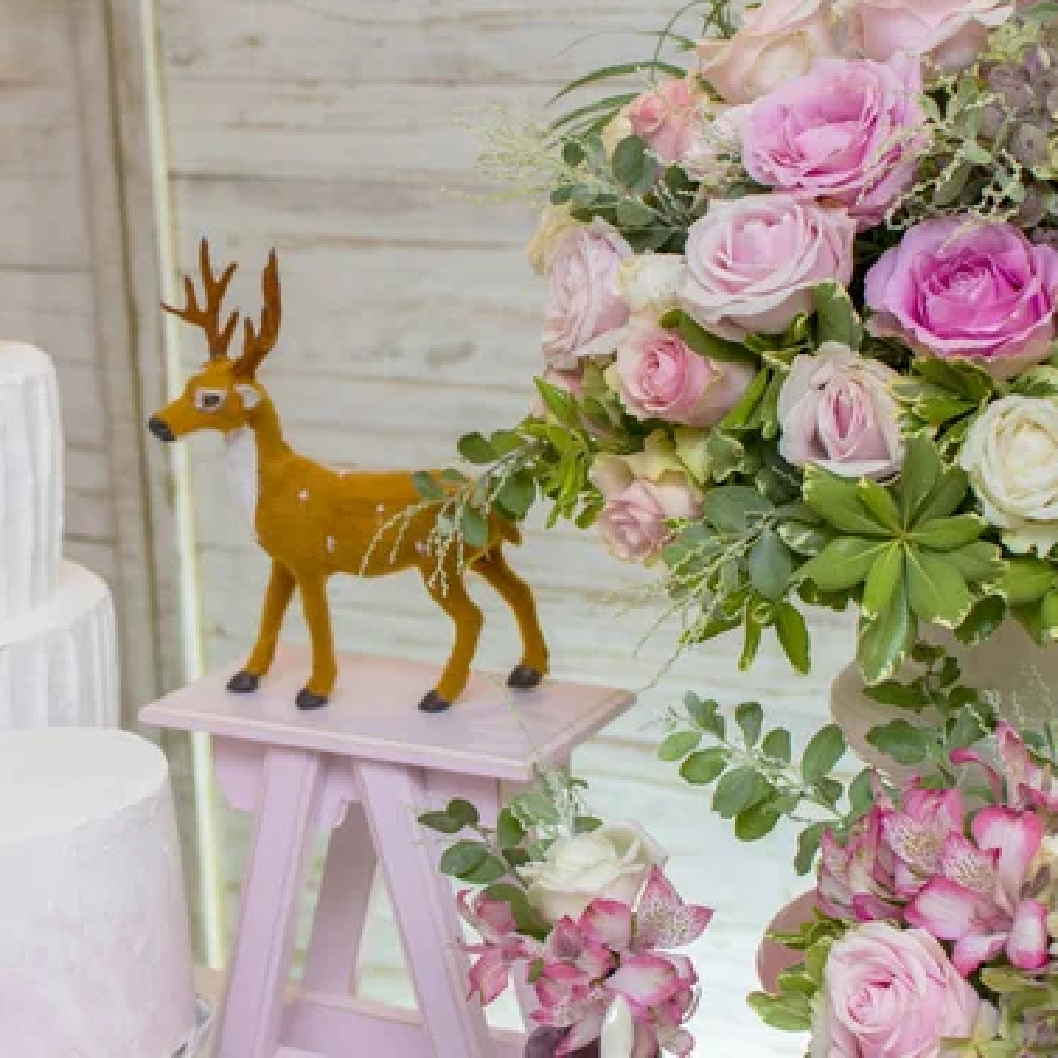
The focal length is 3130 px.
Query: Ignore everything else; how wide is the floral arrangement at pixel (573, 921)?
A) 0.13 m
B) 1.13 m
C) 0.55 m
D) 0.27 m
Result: A
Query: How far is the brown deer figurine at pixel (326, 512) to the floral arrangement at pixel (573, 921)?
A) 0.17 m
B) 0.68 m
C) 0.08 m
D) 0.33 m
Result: D
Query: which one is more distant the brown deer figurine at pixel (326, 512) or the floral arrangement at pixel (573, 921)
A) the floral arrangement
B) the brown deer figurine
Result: B
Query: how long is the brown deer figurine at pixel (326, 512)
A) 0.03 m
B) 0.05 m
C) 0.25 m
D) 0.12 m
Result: C
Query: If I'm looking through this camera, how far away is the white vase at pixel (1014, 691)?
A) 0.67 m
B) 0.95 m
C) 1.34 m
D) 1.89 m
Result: C
